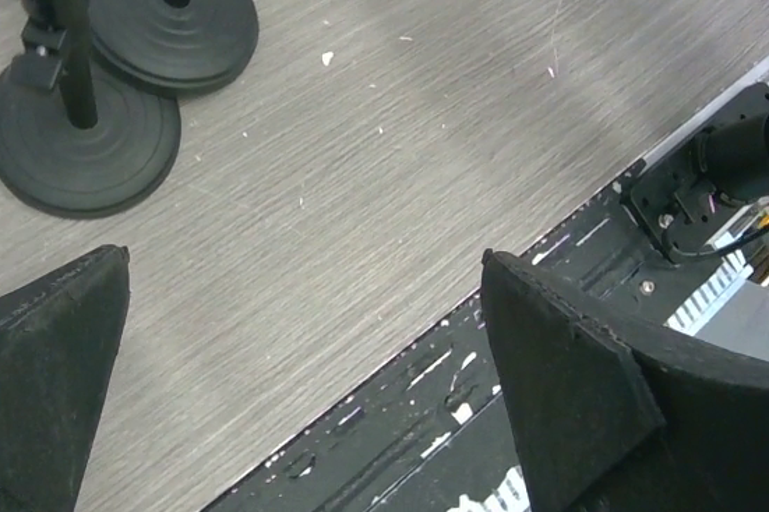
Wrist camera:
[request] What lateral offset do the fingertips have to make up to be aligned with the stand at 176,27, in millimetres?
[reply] Left 79 millimetres
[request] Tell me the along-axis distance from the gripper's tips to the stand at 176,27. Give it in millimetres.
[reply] 223 millimetres
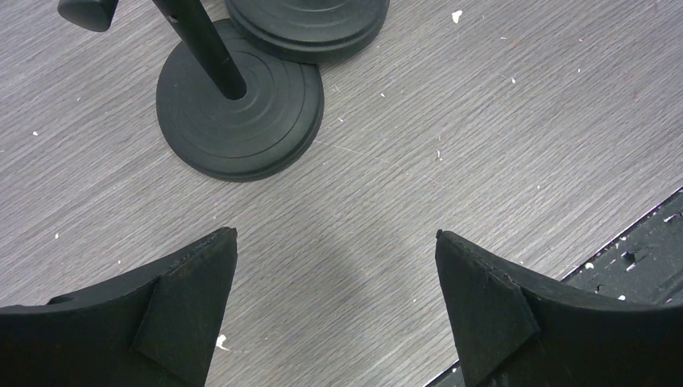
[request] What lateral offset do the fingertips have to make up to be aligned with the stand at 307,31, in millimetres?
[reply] Left 19 millimetres
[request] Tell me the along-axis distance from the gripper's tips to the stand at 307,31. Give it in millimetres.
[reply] 134 millimetres
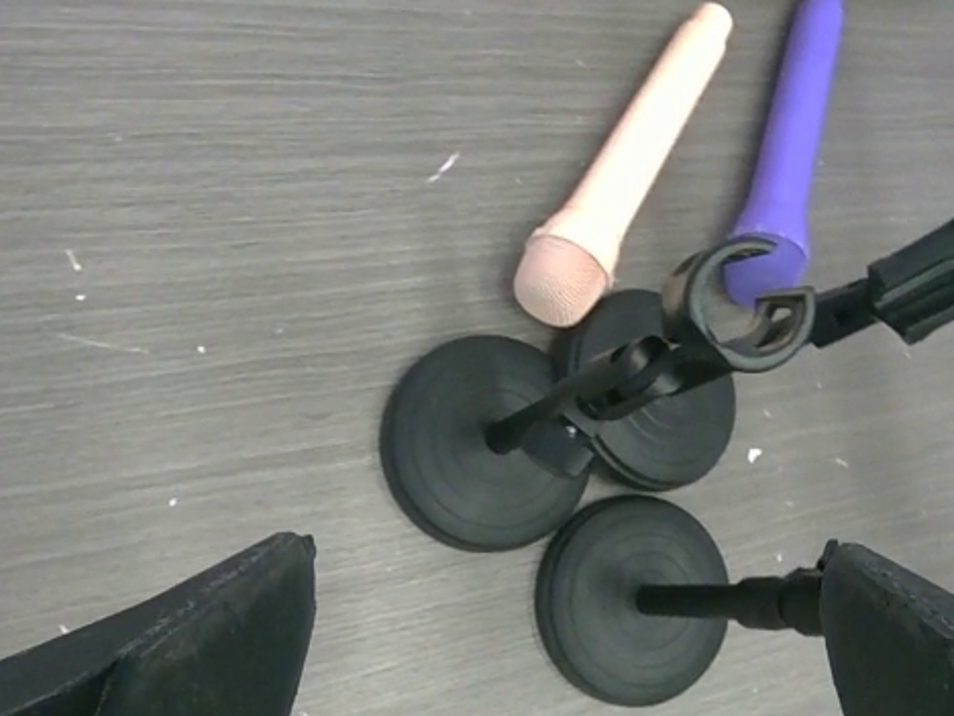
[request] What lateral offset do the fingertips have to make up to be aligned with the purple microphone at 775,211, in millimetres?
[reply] Right 115 millimetres
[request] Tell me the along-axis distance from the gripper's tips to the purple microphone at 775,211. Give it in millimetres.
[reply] 346 millimetres
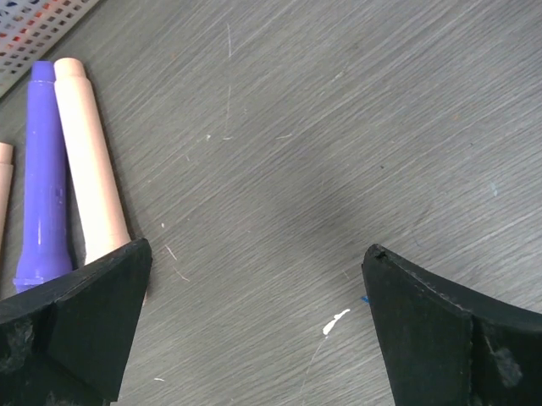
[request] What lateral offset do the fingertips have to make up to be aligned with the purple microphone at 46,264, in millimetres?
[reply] Left 186 millimetres
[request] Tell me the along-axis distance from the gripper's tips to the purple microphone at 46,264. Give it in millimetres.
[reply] 85 millimetres
